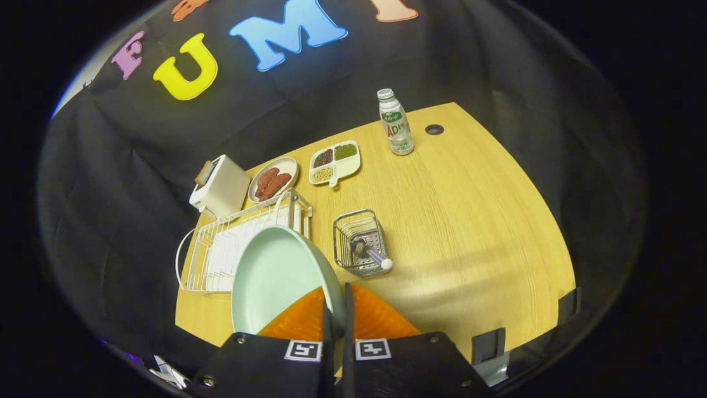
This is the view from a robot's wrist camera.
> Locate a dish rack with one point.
(217,253)
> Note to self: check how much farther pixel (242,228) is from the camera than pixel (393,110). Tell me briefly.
Depth difference is 145mm.
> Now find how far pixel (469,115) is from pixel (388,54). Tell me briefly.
They're about 363mm apart.
